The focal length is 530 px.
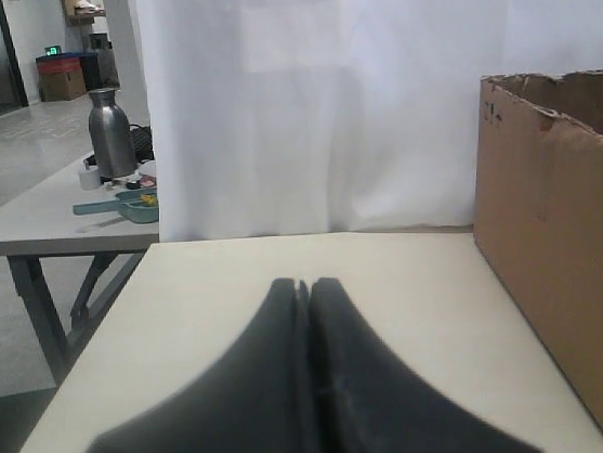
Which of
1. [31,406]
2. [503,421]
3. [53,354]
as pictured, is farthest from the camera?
[53,354]

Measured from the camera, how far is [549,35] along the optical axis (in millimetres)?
622

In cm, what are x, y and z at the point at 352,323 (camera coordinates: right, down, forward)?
(0.9, 1.7, 9.6)

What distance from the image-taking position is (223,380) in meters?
0.074

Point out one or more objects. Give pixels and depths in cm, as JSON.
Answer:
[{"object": "metal bottle", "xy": [110, 132], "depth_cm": 105.4}, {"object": "cardboard box", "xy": [575, 245], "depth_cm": 40.5}]

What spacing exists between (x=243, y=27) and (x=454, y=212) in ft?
1.178

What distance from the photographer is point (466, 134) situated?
66.9cm

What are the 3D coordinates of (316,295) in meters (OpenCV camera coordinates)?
(0.003, 0.014, 0.107)

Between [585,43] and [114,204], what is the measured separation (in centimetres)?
71.6

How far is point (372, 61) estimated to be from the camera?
0.633 m

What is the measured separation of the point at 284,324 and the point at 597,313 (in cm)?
36.5

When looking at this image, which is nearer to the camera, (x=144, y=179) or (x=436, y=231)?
(x=436, y=231)

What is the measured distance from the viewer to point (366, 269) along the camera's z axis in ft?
2.078

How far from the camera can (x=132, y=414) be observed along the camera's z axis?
448 millimetres

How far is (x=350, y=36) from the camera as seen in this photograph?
24.48 inches

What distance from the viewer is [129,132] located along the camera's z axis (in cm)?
108.7

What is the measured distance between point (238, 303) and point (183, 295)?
0.238 ft

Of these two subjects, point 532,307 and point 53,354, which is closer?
point 532,307
